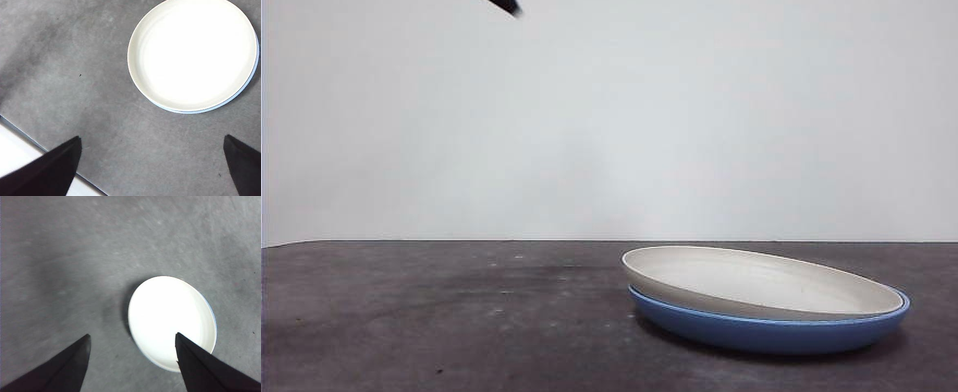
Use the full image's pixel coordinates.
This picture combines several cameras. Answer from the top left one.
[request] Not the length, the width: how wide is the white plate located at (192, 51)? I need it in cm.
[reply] roughly 20.4 cm
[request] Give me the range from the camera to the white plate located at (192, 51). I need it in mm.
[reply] That's 377 mm.
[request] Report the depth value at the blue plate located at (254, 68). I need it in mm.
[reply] 317 mm or so.
